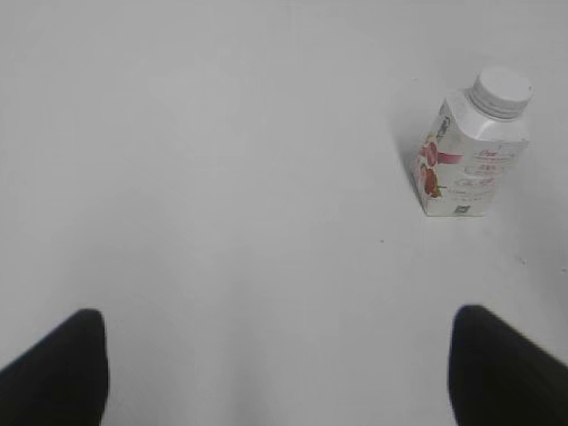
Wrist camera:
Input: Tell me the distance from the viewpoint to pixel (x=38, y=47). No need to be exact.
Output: 58 centimetres.
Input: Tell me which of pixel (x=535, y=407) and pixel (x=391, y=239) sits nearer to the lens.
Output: Pixel (x=535, y=407).
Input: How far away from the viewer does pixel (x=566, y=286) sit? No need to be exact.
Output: 43 centimetres.
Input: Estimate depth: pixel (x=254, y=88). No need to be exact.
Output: 56 centimetres.
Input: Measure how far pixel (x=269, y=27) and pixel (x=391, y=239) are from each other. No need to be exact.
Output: 31 centimetres.
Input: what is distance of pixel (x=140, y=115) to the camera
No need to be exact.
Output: 52 centimetres.
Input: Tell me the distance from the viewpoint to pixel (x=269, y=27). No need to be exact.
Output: 63 centimetres.
